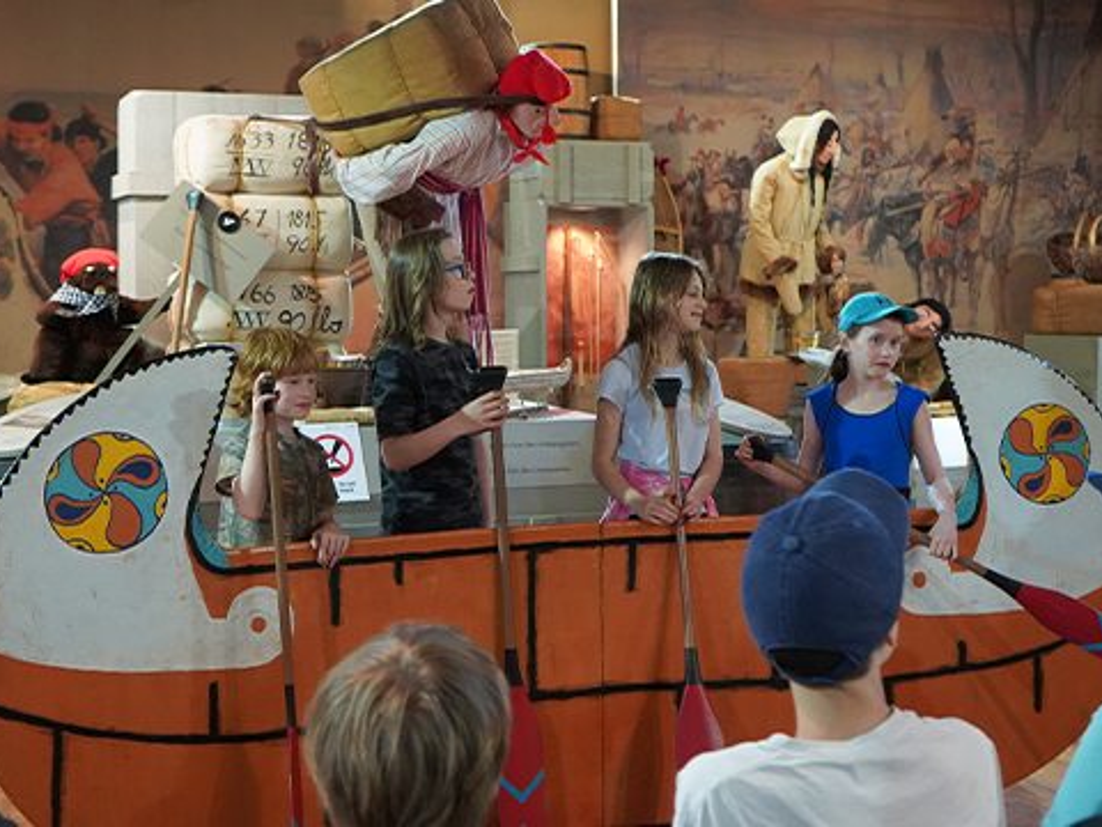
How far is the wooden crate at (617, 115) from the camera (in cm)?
842.2
